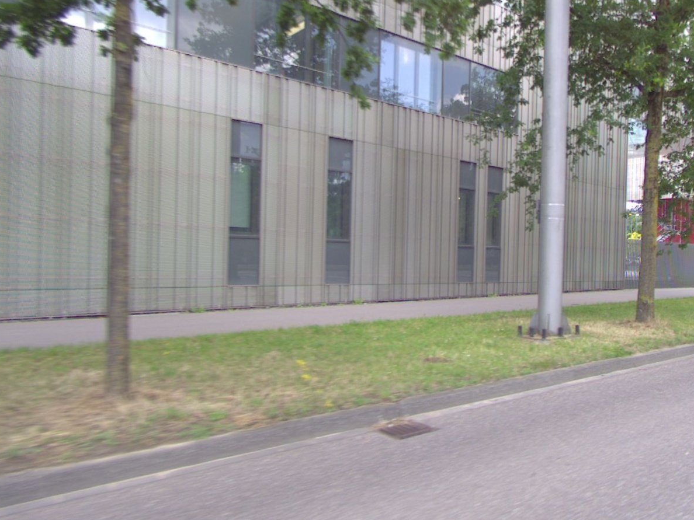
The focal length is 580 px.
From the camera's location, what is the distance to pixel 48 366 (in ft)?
24.0

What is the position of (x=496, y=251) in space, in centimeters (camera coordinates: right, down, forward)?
(493, -28, 1871)

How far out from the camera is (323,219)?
48.7ft

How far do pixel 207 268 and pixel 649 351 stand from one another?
29.9ft

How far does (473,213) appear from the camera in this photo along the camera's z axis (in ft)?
59.2

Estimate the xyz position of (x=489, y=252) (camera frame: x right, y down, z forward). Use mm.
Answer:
(4660, -224, 18516)

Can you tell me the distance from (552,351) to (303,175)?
832 centimetres

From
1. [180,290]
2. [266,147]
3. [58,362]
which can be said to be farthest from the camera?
[266,147]

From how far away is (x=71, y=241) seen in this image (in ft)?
38.4

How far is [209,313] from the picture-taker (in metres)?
12.6

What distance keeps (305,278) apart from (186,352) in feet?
21.5

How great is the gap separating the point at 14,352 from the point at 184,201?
5511 mm

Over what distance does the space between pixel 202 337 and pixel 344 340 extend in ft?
7.25

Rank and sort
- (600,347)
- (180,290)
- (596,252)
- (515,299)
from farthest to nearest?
(596,252), (515,299), (180,290), (600,347)

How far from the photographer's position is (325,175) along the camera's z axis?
1691 centimetres

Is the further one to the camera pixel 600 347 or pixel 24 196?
pixel 24 196

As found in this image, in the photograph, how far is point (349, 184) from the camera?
15.4m

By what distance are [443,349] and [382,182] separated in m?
8.34

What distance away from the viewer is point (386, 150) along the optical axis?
15966 millimetres

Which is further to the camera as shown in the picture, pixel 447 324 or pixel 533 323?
pixel 447 324

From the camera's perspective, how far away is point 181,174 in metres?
12.8

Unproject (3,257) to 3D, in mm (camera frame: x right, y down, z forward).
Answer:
(-6108, -40, 11076)

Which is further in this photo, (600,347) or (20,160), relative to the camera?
(20,160)
